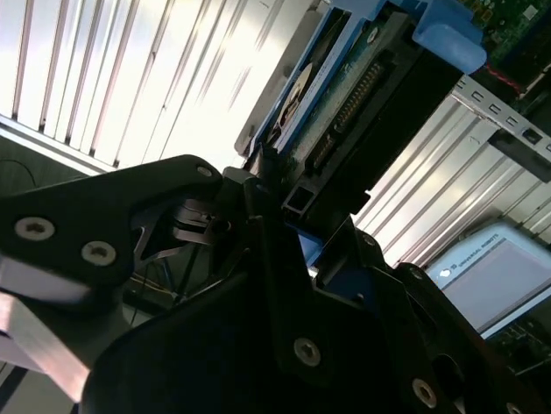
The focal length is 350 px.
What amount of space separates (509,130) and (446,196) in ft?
0.830

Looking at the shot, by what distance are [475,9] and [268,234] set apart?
45.8 cm

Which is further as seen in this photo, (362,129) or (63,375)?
(362,129)

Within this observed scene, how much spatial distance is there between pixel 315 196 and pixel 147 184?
0.055m

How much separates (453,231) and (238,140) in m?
0.398

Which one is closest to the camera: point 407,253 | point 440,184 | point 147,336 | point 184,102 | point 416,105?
point 147,336

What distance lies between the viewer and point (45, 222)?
0.068 m

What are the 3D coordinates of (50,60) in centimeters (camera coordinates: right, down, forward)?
(-31.5, -20.4, 47.8)

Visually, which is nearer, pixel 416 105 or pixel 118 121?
pixel 416 105

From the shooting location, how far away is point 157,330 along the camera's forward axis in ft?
0.204

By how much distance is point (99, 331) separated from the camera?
0.065m

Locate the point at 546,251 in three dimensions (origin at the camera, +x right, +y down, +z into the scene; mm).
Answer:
(457, 75, 580)

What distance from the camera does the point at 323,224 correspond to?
124mm

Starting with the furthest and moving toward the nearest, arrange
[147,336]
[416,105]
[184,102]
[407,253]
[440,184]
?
[407,253] → [440,184] → [184,102] → [416,105] → [147,336]

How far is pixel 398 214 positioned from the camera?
58.7 centimetres

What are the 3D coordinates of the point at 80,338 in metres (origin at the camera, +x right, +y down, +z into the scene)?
(-0.035, 0.024, 0.063)

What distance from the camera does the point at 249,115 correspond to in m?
0.508

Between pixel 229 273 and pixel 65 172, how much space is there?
1724 mm

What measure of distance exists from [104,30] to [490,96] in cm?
46.4

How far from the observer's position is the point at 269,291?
7.5 cm

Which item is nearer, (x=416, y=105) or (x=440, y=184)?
(x=416, y=105)

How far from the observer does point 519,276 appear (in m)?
0.614

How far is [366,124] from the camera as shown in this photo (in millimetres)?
107
